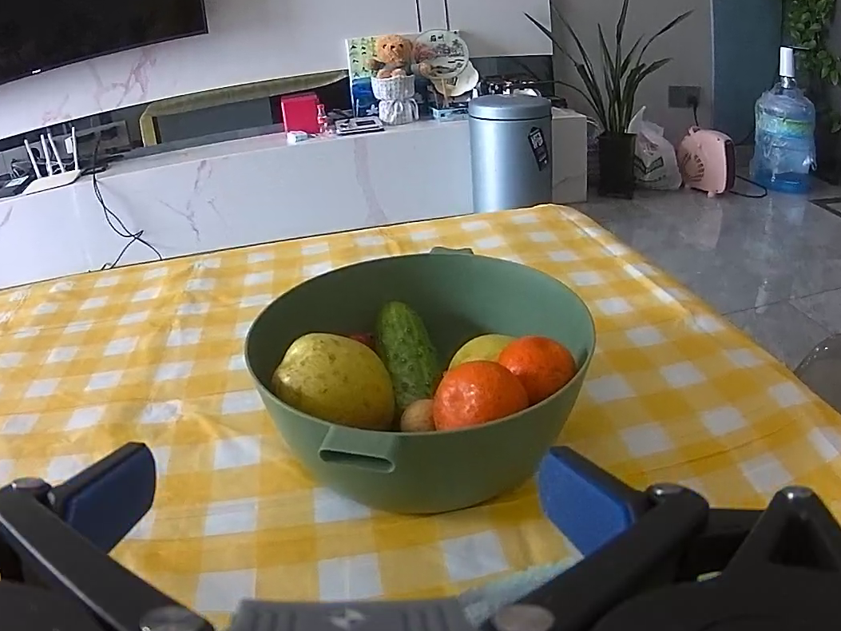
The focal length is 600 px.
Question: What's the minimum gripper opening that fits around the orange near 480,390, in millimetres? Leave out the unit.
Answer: 41

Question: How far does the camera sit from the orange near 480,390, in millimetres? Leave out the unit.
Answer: 268

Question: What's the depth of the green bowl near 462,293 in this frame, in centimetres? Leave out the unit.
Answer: 41.8

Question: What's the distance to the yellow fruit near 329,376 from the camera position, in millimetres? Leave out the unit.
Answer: 299

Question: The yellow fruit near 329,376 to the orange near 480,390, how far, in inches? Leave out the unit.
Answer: 3.0

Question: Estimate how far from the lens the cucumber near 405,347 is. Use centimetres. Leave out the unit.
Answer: 37.5

